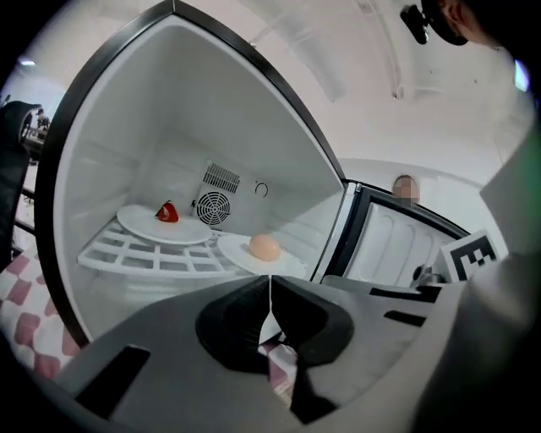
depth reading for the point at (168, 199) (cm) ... 21.9
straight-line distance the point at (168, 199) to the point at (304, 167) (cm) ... 27.8
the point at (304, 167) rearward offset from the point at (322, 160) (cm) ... 4.2
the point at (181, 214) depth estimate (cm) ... 24.3
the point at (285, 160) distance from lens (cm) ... 21.8
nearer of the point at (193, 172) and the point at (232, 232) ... point at (193, 172)
